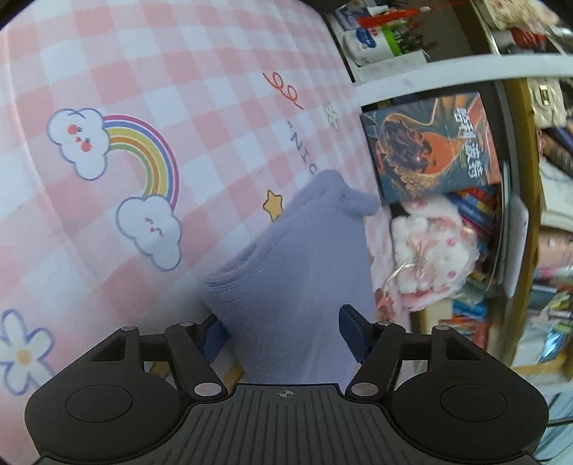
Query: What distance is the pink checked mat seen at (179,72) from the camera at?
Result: Seen from the camera, the pink checked mat seen at (179,72) lies at a depth of 13.6 centimeters.
